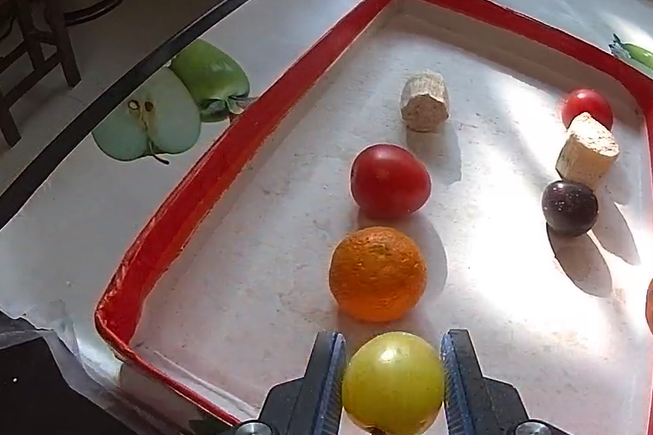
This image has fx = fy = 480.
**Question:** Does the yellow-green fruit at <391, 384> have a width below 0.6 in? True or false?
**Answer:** false

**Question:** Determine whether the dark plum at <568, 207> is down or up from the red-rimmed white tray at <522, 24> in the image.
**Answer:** down

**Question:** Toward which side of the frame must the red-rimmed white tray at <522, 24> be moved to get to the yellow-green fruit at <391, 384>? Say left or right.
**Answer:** left

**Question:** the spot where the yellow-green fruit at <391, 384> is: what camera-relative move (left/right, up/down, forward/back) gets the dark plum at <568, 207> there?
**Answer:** 3.2 in to the left, 1.8 in down, 4.0 in back

